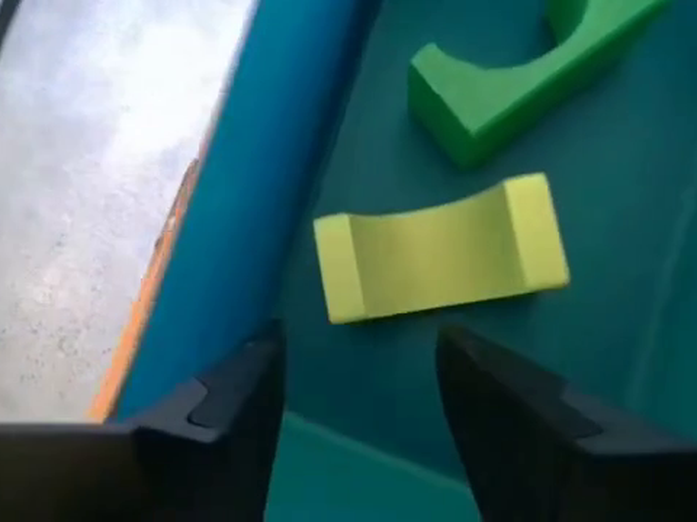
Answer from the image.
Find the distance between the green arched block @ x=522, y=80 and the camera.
124 millimetres
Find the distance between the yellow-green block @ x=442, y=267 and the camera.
129 millimetres
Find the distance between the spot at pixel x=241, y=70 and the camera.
94 millimetres
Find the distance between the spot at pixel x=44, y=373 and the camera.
1096 millimetres
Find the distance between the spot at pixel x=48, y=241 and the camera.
1144 millimetres
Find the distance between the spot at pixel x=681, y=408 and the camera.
125 millimetres
